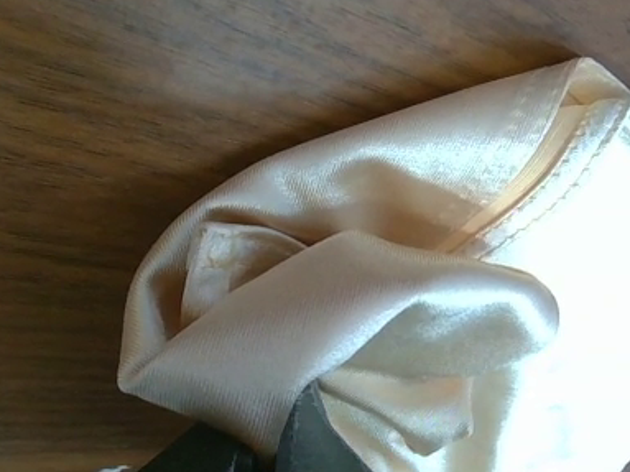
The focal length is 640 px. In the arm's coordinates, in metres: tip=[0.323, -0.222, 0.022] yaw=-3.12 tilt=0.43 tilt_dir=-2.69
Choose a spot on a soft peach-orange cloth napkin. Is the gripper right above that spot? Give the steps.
Soft peach-orange cloth napkin: at (507, 217)
Spot straight below the gripper: (262, 353)
Gap right in the image ~ 0.060 m
Gap up in the image ~ 0.028 m
Image right, in the arm's axes = (cos(yaw), sin(yaw)) = (cos(-3.12), sin(-3.12)) = (-1.000, -0.022)
Image up, in the arm's axes = (-sin(yaw), cos(yaw)) = (0.022, -1.000)
Move = gap right * image right + gap up * image up = 0.060 * (-1.000, -0.022) + 0.028 * (0.022, -1.000) = (-0.059, -0.029) m
Goal = tip + move = (0.323, -0.222) + (-0.059, -0.029) = (0.264, -0.251) m
Length of the move = sqrt((-0.059)**2 + (-0.029)**2) = 0.066 m
Lined up (within 0.02 m)? 0.066 >= 0.02, so no
